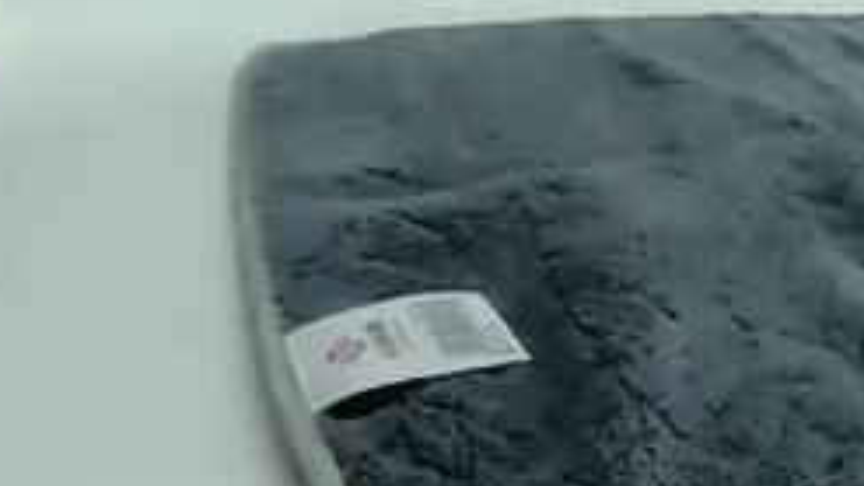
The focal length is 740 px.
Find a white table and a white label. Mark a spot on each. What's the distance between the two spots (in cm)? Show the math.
White table: pixel (89, 288), depth ≈ 20.7 cm
White label: pixel (404, 347), depth ≈ 16.6 cm
Gap in the image plane ≈ 9.2 cm
Depth gap = 20.7 - 16.6 = 4.1 cm
Distance = √(gap in the image plane² + depth gap²) = √(9.2² + 4.1²) = 10.1 cm
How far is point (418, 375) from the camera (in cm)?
15.8
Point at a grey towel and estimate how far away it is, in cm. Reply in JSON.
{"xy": [788, 270], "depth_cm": 18.0}
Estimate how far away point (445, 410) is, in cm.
14.8
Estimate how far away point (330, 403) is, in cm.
15.5
